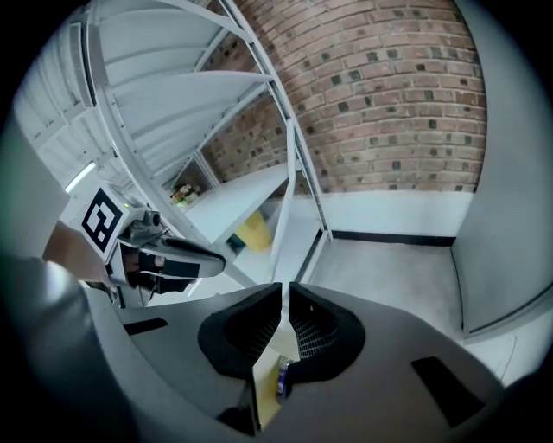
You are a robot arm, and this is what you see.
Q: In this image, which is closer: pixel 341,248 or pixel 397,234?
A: pixel 397,234
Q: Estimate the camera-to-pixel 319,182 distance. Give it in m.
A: 0.756
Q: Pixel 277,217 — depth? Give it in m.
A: 1.031
